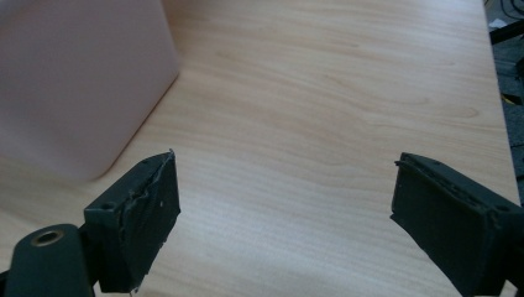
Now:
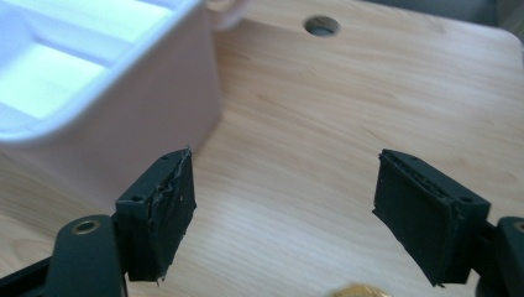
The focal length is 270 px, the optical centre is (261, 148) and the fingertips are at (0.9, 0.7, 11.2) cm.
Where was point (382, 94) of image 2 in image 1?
[345, 44]
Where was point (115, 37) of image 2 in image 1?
out of view
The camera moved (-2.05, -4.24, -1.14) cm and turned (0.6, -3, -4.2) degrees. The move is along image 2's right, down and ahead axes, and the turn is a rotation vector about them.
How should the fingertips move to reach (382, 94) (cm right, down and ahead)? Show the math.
Match in image 1: (345, 44)
Lens distortion: small
With the camera's turn undone = (345, 44) rotated by (-0.6, 3, 4.2) degrees = (368, 52)
Disparity in y = 52 - 94 = -42 px
Pixels from centre = 52 - 148 = -96 px
Depth = (focal length × move down - pixels from centre × move ahead) / disparity = (270 × (-4.24) - (-96) × (-1.14)) / (-42) = (-1144.8 - 109.44) / (-42) = -1254.24 / (-42) = 29.9 cm
Right of the camera ≈ 13.5 cm
Down from the camera ≈ -5.9 cm
Offset = (right, down, depth) - fingertips = (13.5, -5.9, 29.9) - (0.9, 0.7, 11.2) = (12.6, -6.6, 18.7) cm
Between the fingers? no
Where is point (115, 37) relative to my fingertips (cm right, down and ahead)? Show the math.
Match in image 1: out of view, so can't triangulate
Estimated depth ≈ 19.9 cm
Right of the camera = (x - centre x) × depth / focal length = (115 - 261) × 19.9 / 270 = -10.8 cm
Down from the camera = (y - centre y) × depth / focal length = (37 - 148) × 19.9 / 270 = -8.2 cm
Offset = (right, down, depth) - fingertips = (-10.8, -8.2, 19.9) - (0.9, 0.7, 11.2) = (-11.7, -8.9, 8.7) cm
Between the fingers? no
